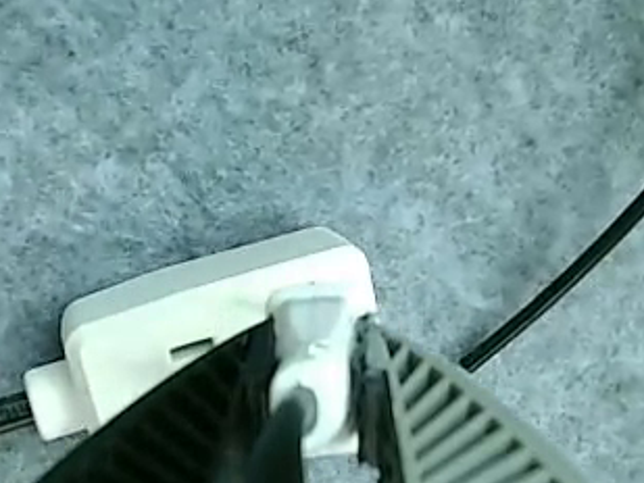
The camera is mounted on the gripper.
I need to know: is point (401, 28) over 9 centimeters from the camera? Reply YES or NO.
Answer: YES
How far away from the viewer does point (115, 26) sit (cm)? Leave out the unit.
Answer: 14.5
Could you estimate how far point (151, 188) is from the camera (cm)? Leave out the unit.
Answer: 15.5
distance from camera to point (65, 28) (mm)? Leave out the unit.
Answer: 143
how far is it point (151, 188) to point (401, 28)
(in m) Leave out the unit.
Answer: 0.050
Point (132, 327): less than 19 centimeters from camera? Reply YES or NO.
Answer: YES
